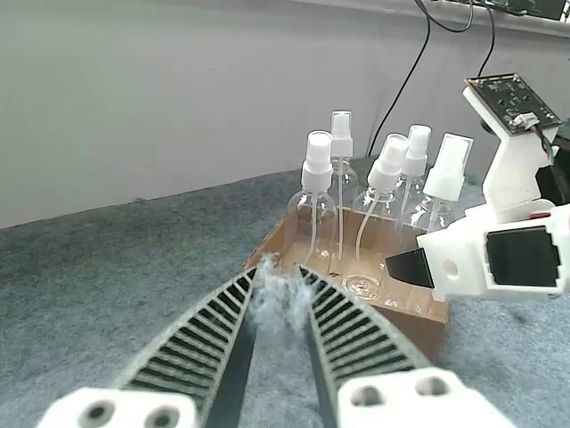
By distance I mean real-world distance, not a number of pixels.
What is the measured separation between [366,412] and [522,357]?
34.6 centimetres

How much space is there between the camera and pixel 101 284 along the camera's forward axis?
0.38m

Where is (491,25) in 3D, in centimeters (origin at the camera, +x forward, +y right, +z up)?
(74.5, 38.2, 34.3)

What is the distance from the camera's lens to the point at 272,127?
61.6 centimetres

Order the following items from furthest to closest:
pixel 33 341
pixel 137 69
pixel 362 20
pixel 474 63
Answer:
pixel 474 63 → pixel 362 20 → pixel 137 69 → pixel 33 341

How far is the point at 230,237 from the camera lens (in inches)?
19.19

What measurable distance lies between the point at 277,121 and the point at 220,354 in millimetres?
549

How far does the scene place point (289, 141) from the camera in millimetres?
646

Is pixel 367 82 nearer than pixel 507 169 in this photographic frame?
No

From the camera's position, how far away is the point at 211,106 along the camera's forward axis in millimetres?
546

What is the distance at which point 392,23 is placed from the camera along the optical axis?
2.130ft

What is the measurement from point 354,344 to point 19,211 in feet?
1.59

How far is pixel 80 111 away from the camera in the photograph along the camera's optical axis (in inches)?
18.06

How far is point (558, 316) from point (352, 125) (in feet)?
1.40

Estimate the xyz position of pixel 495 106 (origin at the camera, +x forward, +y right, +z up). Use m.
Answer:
(0.204, 0.107, 0.053)

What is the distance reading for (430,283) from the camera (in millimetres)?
243

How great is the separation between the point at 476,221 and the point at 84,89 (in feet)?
1.40

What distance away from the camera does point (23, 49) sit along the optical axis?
0.41m

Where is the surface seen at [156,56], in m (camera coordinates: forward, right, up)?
(0.479, -0.152, 0.183)

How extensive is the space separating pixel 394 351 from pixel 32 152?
478 millimetres

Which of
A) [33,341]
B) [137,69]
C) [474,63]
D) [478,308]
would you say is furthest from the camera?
[474,63]

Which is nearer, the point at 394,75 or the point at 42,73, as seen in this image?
the point at 42,73

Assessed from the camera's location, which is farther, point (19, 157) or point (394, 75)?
point (394, 75)
